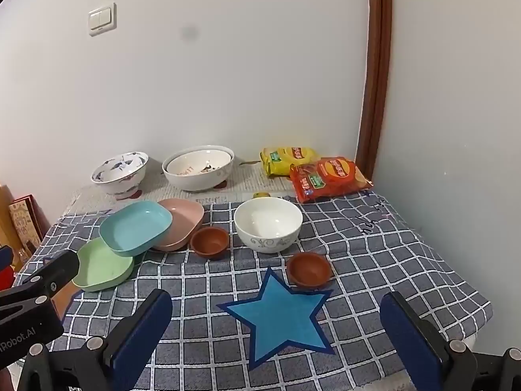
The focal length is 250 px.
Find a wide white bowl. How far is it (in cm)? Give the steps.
Position in the image: (268, 224)
Edges: (235, 225), (301, 225)
Span in the image = 301 - 235 = 66 px
Physical span ~ 11.8 cm
Depth = focal length * physical span / span in the image = 250 * 11.8 / 66 = 44.7 cm
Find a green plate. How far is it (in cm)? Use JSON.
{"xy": [103, 269], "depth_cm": 38.5}
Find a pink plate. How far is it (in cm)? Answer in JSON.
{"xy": [186, 211], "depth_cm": 51.5}
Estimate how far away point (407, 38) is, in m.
0.463
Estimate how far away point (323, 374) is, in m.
0.268
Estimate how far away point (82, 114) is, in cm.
52.5
